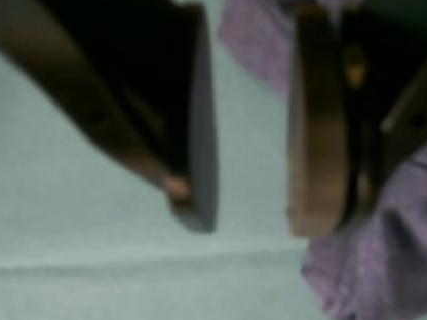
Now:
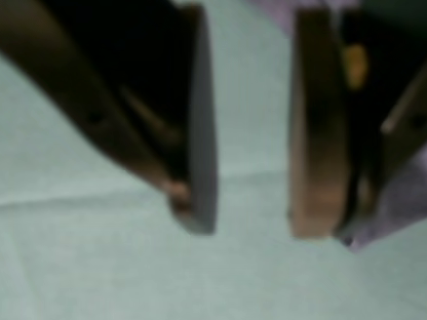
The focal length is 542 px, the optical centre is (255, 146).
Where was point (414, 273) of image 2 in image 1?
out of view
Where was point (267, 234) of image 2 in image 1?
[265, 318]
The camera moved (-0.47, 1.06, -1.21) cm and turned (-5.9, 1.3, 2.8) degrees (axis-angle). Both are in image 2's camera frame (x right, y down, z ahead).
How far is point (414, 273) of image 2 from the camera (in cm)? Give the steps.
Same point in image 1: out of view, so can't triangulate
Estimated depth: about 30.8 cm
